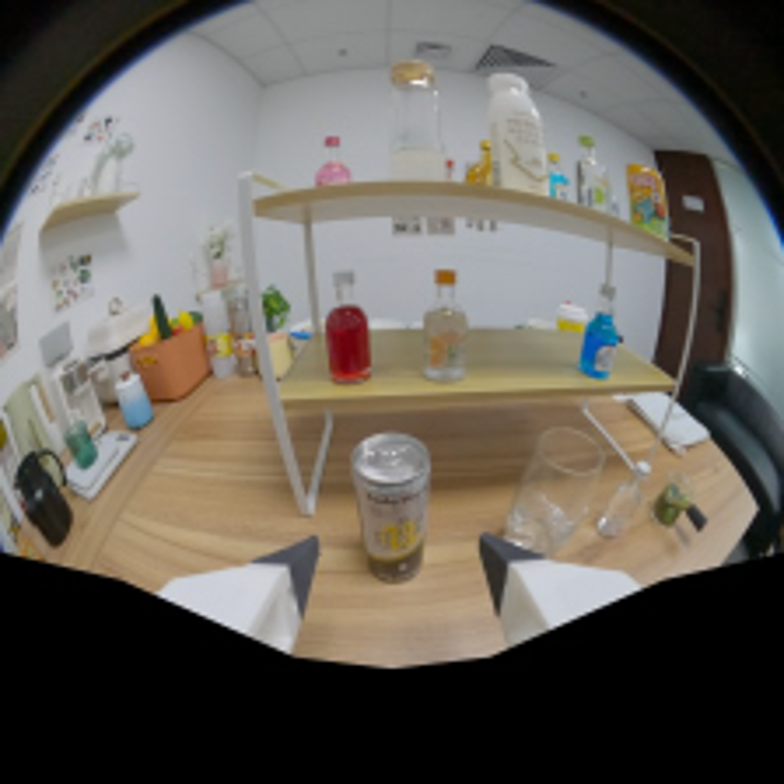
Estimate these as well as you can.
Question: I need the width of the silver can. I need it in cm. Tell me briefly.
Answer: I'd say 5 centimeters.

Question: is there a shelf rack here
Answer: Yes.

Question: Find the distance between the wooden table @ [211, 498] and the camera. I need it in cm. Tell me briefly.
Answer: Maybe 35 centimeters.

